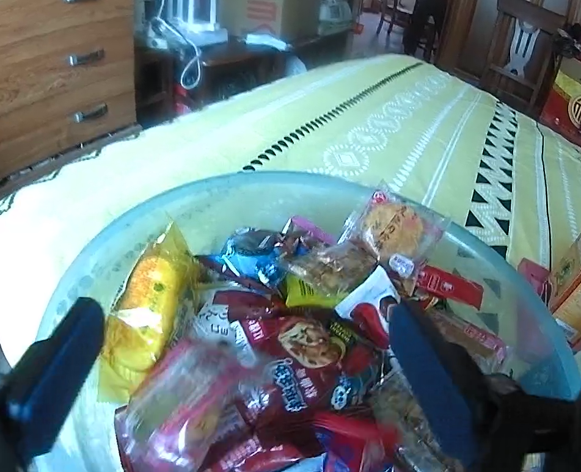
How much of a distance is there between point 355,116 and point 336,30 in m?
1.400

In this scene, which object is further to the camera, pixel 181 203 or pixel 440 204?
pixel 440 204

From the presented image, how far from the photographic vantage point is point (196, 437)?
154 mm

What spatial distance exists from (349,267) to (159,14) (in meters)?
1.313

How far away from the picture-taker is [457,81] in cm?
111.9

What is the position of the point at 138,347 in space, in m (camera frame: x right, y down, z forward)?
(-0.080, 0.062, 0.185)

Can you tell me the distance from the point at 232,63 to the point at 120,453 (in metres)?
1.343

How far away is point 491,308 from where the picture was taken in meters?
0.273

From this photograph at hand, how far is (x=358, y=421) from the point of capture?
163mm

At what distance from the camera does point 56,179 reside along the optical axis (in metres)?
0.390

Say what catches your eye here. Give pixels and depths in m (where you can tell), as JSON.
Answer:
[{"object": "wooden dresser", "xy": [2, 75], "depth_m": 0.641}, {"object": "clear red-printed packet", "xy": [185, 423]}, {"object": "yellow bedspread", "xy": [400, 123], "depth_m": 0.716}, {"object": "pale blue round basin", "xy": [517, 291], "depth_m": 0.264}]

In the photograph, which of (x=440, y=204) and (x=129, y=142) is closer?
(x=129, y=142)

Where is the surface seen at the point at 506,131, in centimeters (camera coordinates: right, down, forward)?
(60.1, -26.8, 87.7)

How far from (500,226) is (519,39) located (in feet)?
5.352

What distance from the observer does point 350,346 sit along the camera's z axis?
0.211 metres

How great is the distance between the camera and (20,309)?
0.285 meters

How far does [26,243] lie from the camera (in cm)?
31.8

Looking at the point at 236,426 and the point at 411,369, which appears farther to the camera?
the point at 236,426
